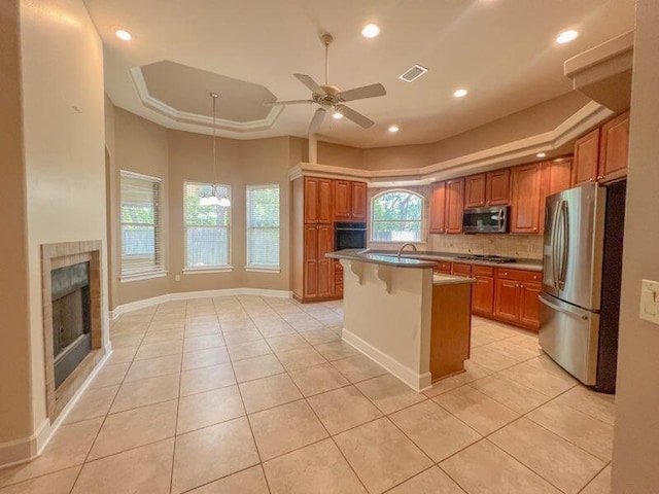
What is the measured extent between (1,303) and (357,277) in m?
2.79

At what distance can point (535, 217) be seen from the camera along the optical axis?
4.06 m

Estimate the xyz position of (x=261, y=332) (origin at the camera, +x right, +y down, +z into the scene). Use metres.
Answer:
(-0.94, 1.19, 3.79)

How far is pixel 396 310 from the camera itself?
2666 mm

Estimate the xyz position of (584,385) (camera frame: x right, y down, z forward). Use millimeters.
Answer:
(2313, 1257, 2494)

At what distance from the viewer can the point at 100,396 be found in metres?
2.31

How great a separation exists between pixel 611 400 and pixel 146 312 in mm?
5989

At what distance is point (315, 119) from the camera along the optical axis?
133 inches

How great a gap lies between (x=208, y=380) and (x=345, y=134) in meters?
4.82

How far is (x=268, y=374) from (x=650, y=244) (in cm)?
273

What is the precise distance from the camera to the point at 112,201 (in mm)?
4336

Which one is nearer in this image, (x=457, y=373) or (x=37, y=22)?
(x=37, y=22)

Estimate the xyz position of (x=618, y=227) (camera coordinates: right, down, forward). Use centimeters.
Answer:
(250, -17, 238)

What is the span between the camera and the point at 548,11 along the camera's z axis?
2.43 m

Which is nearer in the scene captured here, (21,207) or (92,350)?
(21,207)

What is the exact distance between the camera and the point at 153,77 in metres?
3.87

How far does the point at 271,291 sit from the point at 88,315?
3331mm

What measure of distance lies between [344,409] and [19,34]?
3.25 metres

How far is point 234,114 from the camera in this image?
16.6ft

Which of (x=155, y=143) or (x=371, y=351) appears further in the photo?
(x=155, y=143)

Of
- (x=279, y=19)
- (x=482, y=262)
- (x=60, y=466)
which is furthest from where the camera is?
(x=482, y=262)

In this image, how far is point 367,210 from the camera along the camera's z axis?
19.7 feet

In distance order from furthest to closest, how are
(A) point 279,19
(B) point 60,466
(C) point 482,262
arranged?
1. (C) point 482,262
2. (A) point 279,19
3. (B) point 60,466
